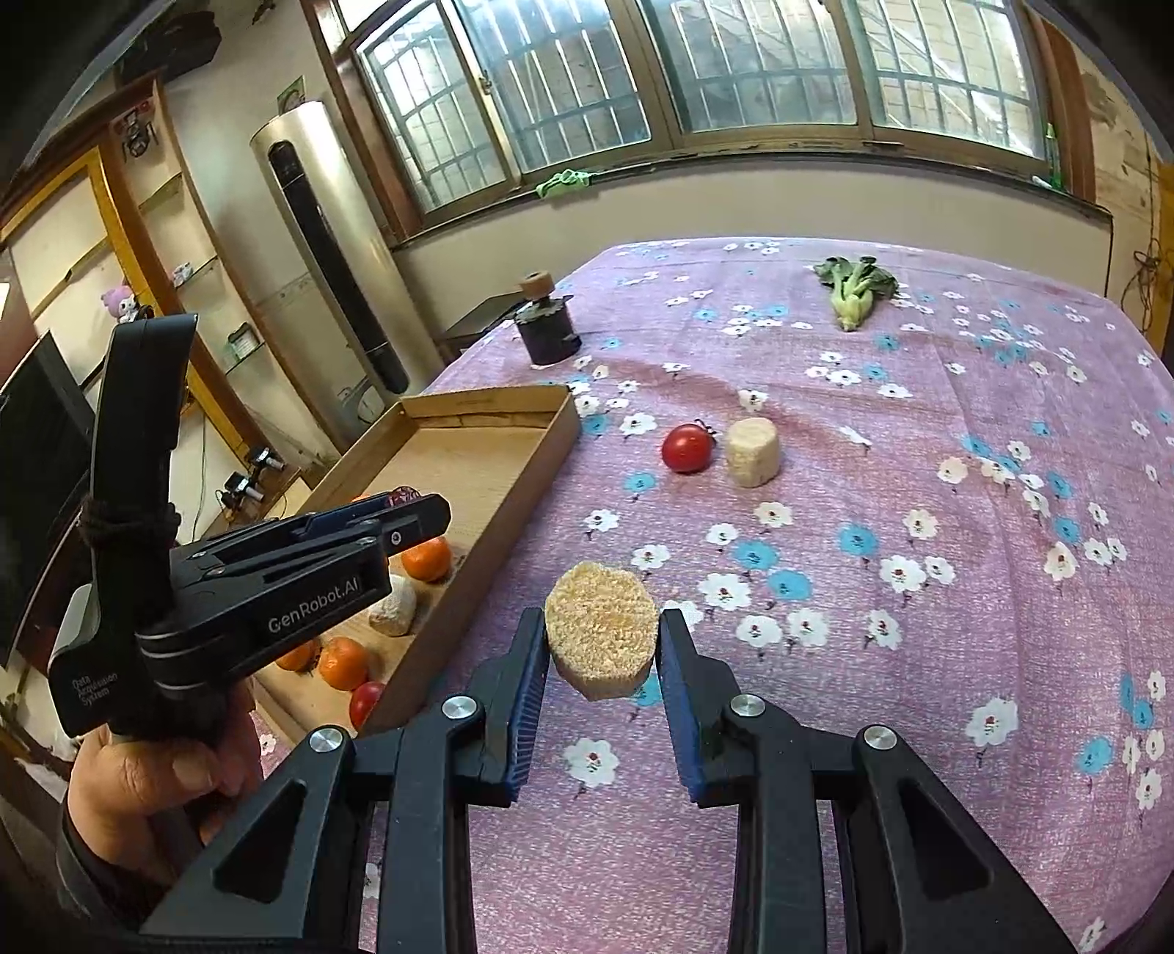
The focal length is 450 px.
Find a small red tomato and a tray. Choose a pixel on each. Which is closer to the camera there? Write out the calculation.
Small red tomato: at (687, 452), depth ~ 27.4 cm
Tray: at (491, 448), depth ~ 37.0 cm
Depths: 27.4 < 37.0
Answer: small red tomato
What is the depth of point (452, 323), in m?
1.988
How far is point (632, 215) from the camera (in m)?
1.241
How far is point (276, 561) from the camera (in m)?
0.116
